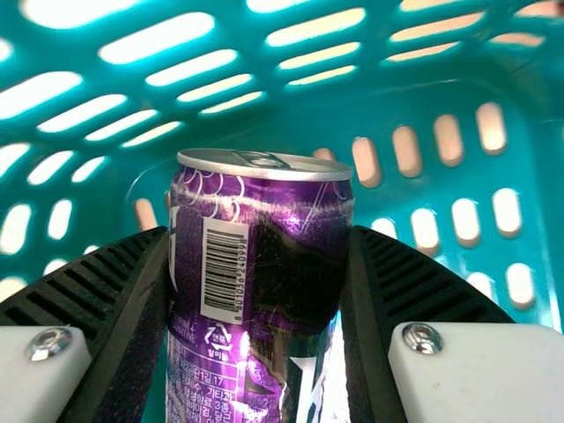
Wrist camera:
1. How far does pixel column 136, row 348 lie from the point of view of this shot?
roughly 8 cm
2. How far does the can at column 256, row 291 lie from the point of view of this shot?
roughly 9 cm
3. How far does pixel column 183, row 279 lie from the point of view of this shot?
roughly 10 cm
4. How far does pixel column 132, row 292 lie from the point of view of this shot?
roughly 9 cm
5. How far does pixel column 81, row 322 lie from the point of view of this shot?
roughly 8 cm
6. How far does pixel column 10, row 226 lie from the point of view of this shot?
roughly 12 cm
